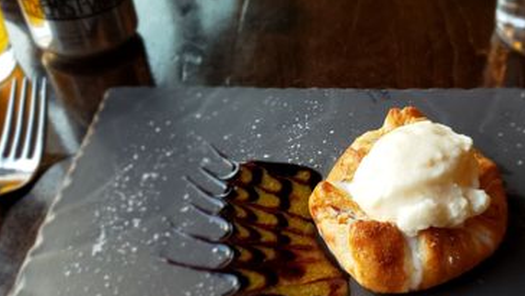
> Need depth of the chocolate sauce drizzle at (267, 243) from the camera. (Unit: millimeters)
459 millimeters.
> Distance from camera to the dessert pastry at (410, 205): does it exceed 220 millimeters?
Yes.
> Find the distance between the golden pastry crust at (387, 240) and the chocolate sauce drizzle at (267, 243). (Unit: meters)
0.064 meters.
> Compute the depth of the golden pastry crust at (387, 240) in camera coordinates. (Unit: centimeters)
43.2 centimeters.
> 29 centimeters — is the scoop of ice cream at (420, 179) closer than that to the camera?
No.
